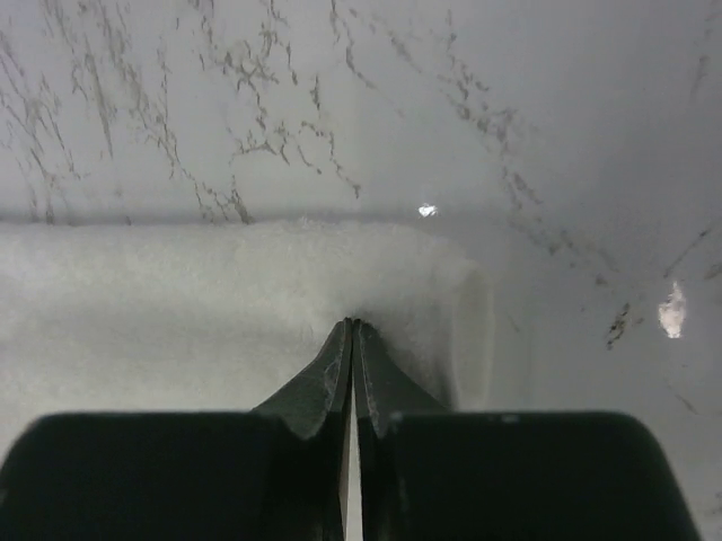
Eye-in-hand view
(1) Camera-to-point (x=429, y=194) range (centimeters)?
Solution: about 13.3 centimetres
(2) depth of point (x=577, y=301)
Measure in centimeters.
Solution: about 11.9 centimetres
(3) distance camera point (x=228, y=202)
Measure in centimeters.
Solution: about 17.4 centimetres
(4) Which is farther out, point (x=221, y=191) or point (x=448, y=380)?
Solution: point (x=221, y=191)
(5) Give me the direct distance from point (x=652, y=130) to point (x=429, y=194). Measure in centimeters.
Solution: about 5.7 centimetres
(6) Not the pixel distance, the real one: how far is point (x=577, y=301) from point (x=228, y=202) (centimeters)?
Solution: about 12.9 centimetres
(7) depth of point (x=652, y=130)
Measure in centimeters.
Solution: about 10.2 centimetres
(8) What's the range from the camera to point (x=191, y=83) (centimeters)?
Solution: about 16.9 centimetres
